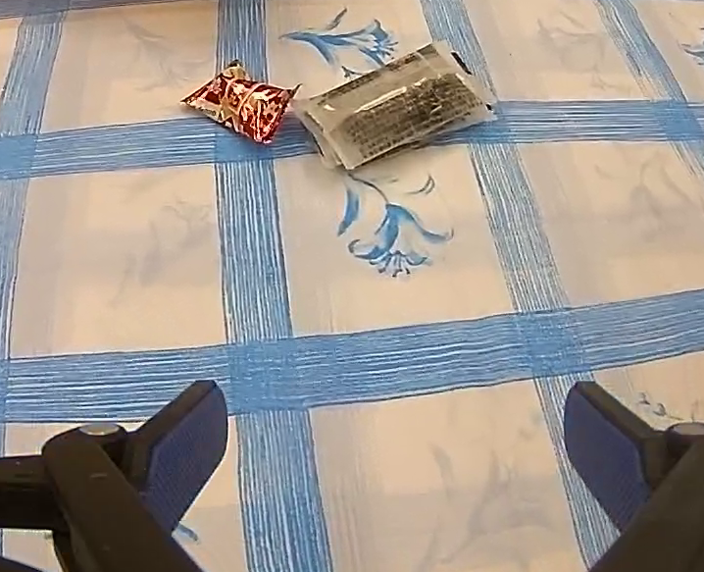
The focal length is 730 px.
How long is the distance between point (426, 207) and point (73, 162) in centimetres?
16.0

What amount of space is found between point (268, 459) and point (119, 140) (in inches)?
6.45

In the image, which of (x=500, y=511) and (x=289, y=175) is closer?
(x=500, y=511)

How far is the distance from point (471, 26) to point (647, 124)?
0.110 m

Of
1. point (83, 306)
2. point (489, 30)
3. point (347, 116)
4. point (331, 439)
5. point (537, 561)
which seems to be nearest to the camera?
point (537, 561)

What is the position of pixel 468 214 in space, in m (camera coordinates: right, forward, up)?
(0.050, 0.310, 0.031)

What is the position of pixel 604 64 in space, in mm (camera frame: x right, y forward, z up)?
(138, 371, 120)

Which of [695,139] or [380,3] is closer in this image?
[695,139]

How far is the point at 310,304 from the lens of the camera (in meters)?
0.283

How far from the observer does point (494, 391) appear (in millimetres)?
268

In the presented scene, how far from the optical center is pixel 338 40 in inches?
14.34

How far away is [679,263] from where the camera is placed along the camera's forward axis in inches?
11.92

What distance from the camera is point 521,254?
11.85 inches

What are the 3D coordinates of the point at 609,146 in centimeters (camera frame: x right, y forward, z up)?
(12.6, 33.7, 6.7)

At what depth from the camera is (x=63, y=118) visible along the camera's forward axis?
325mm

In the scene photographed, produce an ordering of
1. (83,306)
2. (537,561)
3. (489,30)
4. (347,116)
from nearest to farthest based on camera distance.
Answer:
1. (537,561)
2. (83,306)
3. (347,116)
4. (489,30)

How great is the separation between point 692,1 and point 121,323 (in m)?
0.395

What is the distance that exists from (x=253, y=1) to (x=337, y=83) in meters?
0.080

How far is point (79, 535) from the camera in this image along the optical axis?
0.244 ft

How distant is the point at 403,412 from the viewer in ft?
0.860

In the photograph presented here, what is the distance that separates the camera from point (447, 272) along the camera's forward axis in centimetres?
29.4

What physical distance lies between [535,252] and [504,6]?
17.0cm
